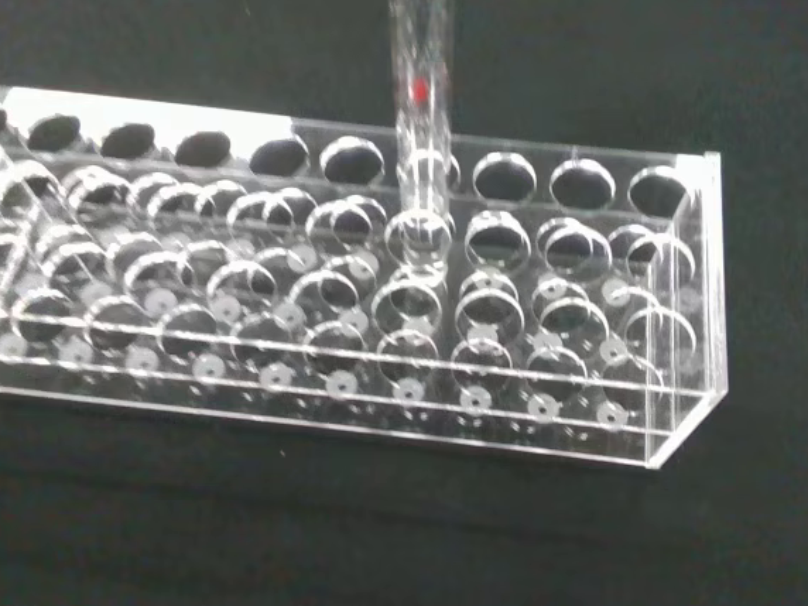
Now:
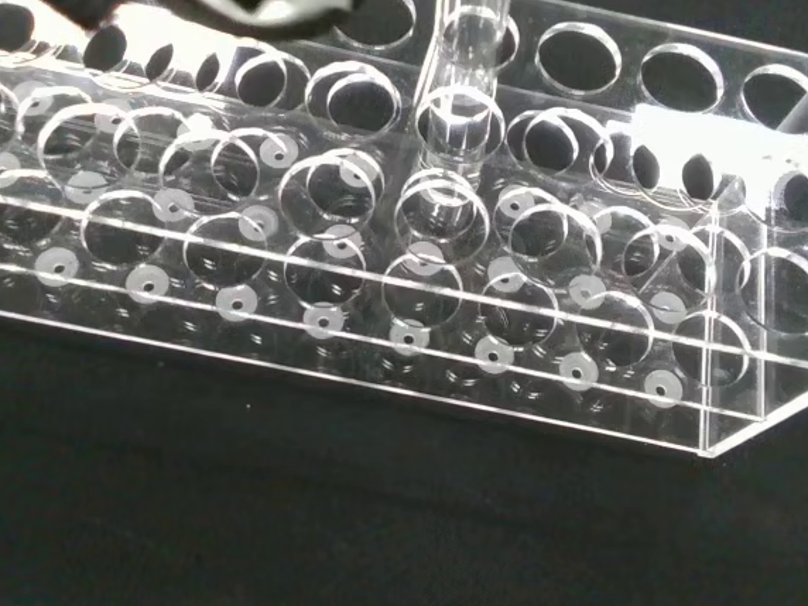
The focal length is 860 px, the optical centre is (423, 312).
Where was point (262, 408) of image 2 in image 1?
[300, 457]
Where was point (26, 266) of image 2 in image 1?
[119, 365]
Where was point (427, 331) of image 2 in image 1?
[422, 387]
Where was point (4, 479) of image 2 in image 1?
[116, 525]
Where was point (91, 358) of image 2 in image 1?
[171, 429]
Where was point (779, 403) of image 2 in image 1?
[680, 420]
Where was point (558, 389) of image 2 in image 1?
[530, 424]
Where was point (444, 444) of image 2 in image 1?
[441, 474]
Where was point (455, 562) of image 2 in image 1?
[455, 564]
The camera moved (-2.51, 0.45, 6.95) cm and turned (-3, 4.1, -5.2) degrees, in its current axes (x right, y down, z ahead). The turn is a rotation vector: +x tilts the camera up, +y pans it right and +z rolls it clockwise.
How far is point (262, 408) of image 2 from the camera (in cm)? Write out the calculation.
Same point in image 1: (300, 457)
Lens distortion: small
Without the rotation = (300, 457) rotated by (3, -4.1, 5.2) degrees = (227, 398)
Shift in x = 227 - 262 = -35 px
Pixels from centre = 227 - 423 = -196 px
Depth = (focal length * move right - pixels from centre * move ahead) / shift = (860 * (-2.51) - (-196) * 6.95) / (-35) = (-2158.6 - (-1362.2)) / (-35) = -796.4 / (-35) = 22.8 cm
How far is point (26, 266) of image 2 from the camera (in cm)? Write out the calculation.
Same point in image 1: (119, 365)
Lens distortion: small
Without the rotation = (119, 365) rotated by (3, -4.1, 5.2) degrees = (47, 289)
Shift in y = 289 - 266 = 23 px
Pixels from centre = 289 - 312 = -23 px
Depth = (focal length * move down - pixels from centre * move ahead) / shift = (860 * 0.45 - (-23) * 6.95) / 23 = (387 - (-159.85)) / 23 = 546.85 / 23 = 23.8 cm
